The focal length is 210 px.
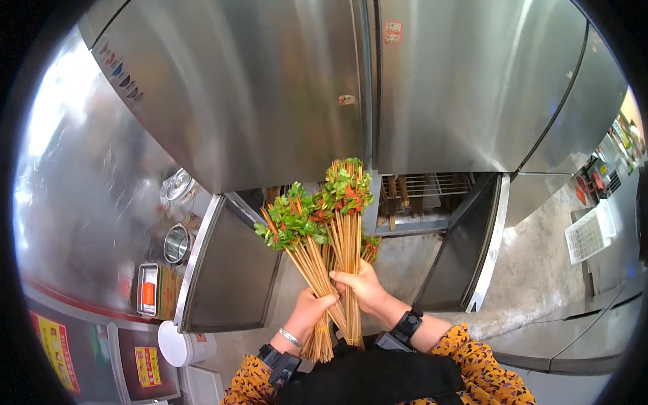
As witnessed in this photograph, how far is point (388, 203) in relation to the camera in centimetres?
125.6

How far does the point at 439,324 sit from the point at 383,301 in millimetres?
115

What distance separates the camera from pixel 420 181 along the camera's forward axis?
1.096 m

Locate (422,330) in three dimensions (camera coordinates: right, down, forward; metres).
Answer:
(0.166, 0.215, 0.278)

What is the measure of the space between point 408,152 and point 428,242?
727 millimetres

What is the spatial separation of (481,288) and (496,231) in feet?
0.639

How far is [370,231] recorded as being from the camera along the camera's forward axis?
1109mm

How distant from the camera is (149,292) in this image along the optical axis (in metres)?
1.023

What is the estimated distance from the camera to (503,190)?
0.551m

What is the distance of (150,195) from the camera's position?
1.413m

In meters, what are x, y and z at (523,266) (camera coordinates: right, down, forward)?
(1.579, 0.481, 1.035)

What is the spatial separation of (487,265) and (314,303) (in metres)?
0.502

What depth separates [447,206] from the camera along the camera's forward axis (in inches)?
47.16

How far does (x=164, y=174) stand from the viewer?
1516mm

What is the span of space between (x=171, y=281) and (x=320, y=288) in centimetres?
150.2

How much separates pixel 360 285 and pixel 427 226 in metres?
1.062

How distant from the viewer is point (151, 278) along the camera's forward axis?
1095 mm

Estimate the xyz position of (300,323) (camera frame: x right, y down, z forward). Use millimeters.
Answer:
(-45, 218, 333)
